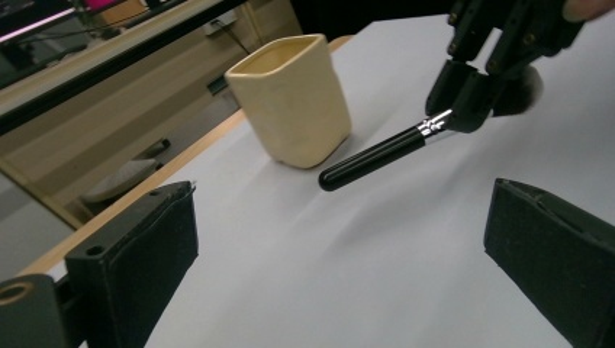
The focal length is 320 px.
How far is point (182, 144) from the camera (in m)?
2.08
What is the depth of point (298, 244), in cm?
26.0
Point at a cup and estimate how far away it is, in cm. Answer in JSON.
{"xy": [290, 97], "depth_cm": 27.4}
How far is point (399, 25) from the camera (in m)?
0.56
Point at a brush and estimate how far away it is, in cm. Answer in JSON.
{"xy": [377, 154], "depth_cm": 21.9}
